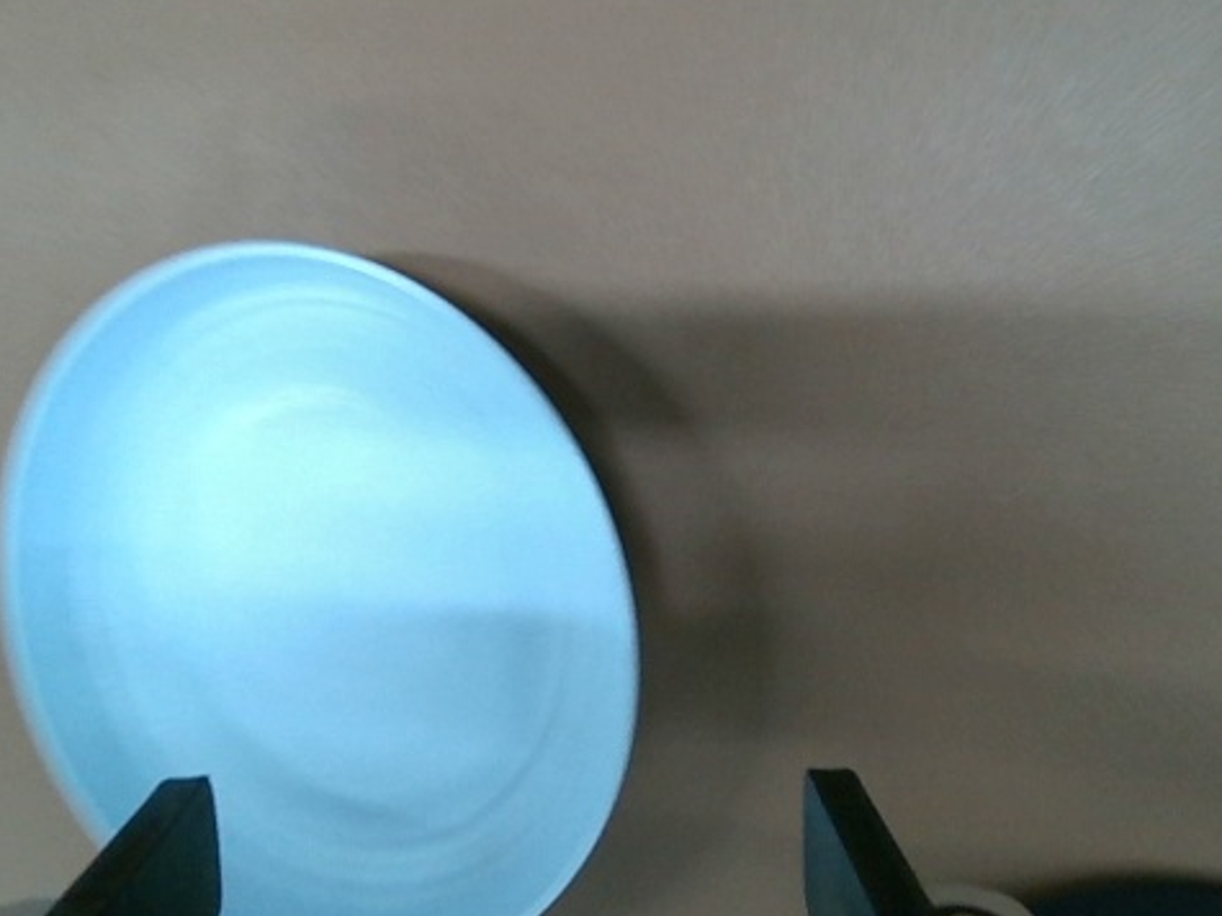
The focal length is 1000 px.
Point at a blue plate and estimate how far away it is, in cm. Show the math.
Location: (317, 605)
Edges: (38, 376), (596, 840)
Size in pixels = √((596 − 38)² + (840 − 376)²) = 726 px
Physical size ≈ 19.9 cm
Depth = focal length × physical size / size in pixels = 1000 × 19.9 / 726 = 27.4 cm
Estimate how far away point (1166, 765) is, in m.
0.220
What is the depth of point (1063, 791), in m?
0.229
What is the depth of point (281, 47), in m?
0.267
